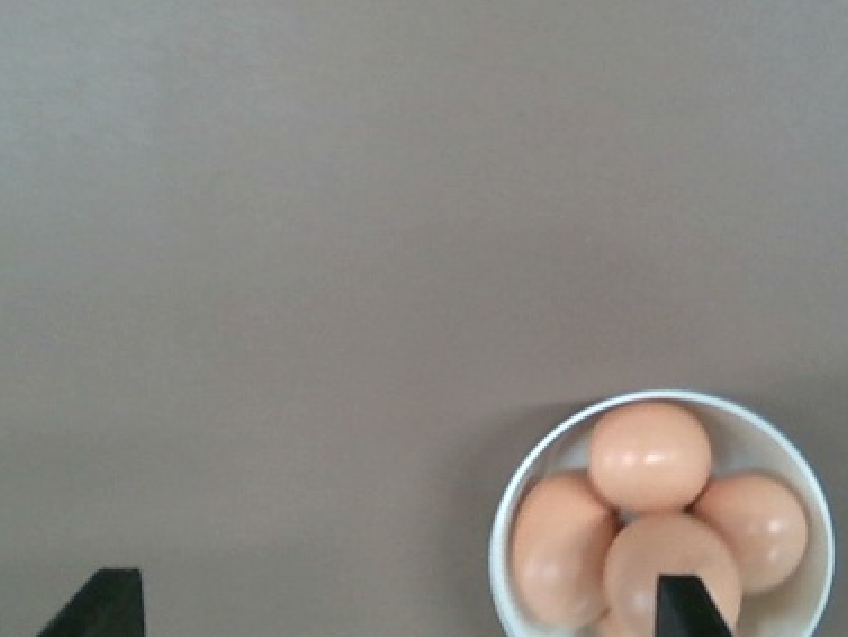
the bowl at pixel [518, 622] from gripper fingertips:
15.8 cm
